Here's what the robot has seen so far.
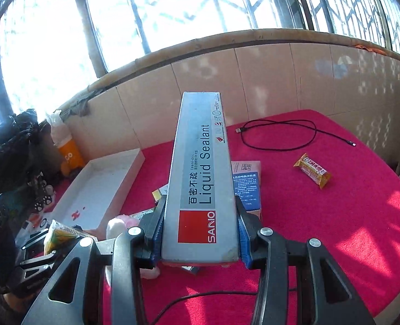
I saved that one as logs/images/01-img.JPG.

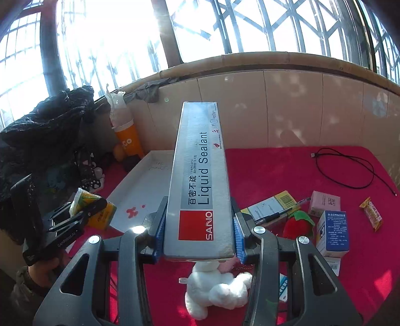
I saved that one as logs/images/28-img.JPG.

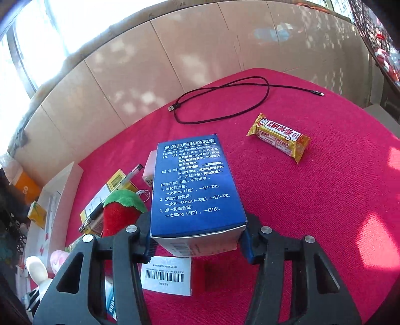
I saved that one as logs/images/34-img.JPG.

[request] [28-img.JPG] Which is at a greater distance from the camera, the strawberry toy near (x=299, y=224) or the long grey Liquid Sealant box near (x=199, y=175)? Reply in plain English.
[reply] Farther: the strawberry toy
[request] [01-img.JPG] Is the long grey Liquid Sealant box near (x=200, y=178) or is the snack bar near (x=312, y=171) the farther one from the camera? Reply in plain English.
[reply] The farther one is the snack bar.
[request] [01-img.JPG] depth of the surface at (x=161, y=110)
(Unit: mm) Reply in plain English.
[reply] 524 millimetres from the camera.
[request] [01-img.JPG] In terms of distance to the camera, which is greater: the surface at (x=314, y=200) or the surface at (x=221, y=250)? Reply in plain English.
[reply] The surface at (x=314, y=200) is the farther one.
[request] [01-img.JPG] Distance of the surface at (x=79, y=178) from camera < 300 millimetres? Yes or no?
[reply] no
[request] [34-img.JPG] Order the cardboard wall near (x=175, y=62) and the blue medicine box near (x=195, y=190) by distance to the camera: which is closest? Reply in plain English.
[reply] the blue medicine box
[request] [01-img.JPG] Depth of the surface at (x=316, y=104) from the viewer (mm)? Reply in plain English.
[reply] The camera is 503 millimetres from the surface at (x=316, y=104).
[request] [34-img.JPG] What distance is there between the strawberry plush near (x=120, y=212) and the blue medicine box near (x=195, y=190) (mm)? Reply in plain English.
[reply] Around 111 millimetres.
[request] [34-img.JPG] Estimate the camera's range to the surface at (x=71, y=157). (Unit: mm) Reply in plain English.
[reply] About 391 millimetres from the camera.
